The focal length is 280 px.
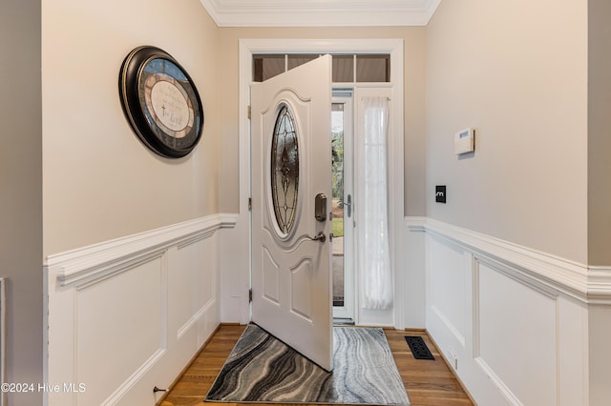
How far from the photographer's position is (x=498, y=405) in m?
1.29

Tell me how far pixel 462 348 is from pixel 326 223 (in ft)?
3.48

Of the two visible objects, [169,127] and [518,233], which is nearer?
[518,233]

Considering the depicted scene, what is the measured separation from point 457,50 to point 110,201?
2.02m

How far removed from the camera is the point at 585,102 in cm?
86

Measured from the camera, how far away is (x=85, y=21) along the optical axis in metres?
1.06

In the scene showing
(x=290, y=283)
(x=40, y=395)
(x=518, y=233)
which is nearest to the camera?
(x=40, y=395)

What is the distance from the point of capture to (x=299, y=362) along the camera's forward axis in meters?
1.85

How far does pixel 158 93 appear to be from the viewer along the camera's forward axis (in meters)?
1.44

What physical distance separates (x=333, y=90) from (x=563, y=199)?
176cm

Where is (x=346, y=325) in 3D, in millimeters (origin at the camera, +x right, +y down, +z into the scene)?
(335, 1012, 2330)

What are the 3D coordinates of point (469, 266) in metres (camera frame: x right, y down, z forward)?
(0.89, 0.35, 1.54)

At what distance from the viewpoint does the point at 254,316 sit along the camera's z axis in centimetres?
230

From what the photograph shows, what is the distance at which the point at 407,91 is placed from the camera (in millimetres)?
2236

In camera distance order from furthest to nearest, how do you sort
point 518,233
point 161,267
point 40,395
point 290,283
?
point 290,283 > point 161,267 > point 518,233 > point 40,395

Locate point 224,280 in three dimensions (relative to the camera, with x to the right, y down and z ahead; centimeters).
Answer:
(-66, 64, 233)

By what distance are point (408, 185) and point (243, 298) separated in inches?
63.8

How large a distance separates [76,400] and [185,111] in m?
1.45

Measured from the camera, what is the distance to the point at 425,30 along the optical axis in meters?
2.21

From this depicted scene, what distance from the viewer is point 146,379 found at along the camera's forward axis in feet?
4.58

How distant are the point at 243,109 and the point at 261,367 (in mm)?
1888

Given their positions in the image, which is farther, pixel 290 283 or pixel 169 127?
pixel 290 283

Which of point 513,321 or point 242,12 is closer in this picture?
point 513,321
